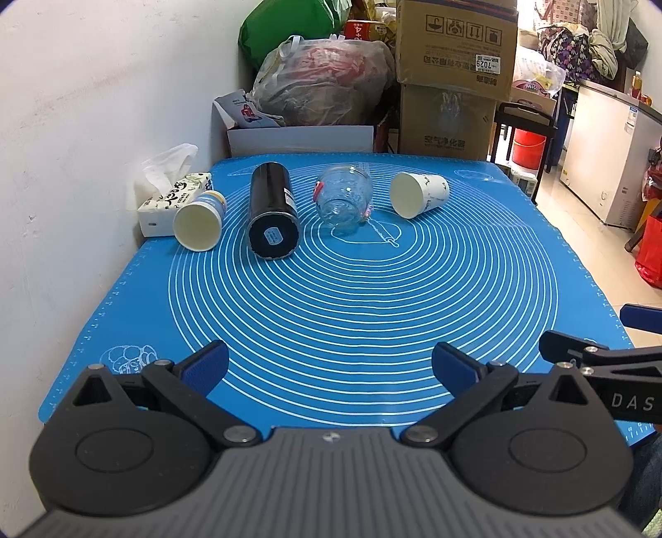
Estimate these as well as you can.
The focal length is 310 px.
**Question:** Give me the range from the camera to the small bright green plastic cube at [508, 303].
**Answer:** I can't answer that: there isn't a small bright green plastic cube in the photo.

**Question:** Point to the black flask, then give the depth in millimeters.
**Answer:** [273, 211], 340 millimeters

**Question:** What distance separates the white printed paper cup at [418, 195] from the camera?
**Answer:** Its depth is about 409 millimeters.

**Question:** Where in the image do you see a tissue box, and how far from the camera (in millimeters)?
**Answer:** [172, 199], 404 millimeters

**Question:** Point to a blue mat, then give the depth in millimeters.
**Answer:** [352, 311], 308 millimeters

